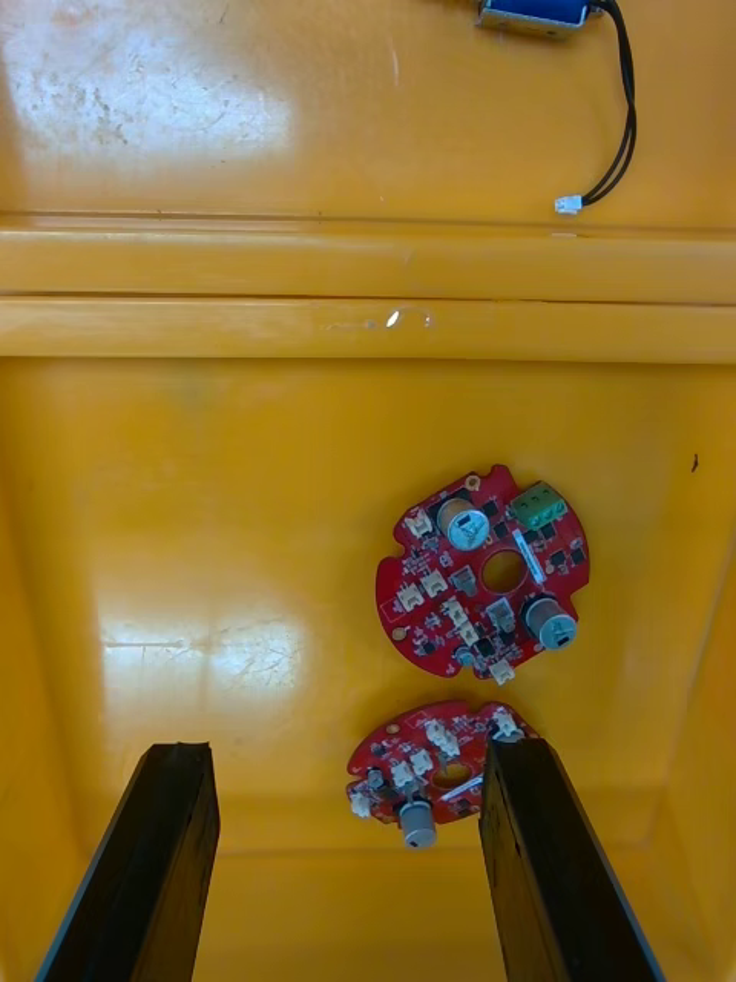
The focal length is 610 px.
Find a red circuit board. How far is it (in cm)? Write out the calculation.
Pixel: (558, 557)
Opposite edges: (397, 647), (566, 502)
Apparent size = √((566 − 397)² + (647 − 502)²) = 223 px
Physical size ≈ 8.9 cm
Distance from the camera = focal length × physical size / apparent size = 610 × 8.9 / 223 = 24.3 cm
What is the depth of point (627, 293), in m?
0.155
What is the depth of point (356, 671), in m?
0.272
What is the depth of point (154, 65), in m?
0.186
